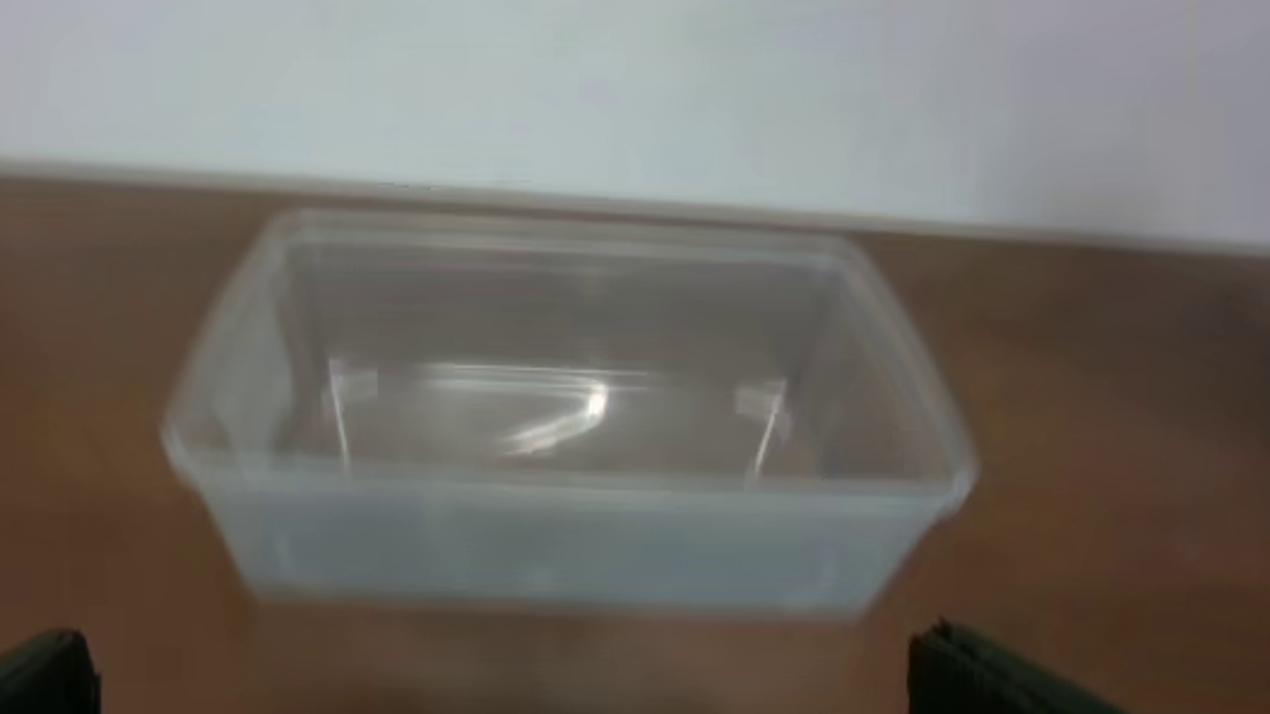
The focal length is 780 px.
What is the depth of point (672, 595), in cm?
35.4
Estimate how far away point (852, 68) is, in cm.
57.8
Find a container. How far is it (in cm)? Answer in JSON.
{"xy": [513, 409], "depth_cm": 46.1}
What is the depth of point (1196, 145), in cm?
60.5
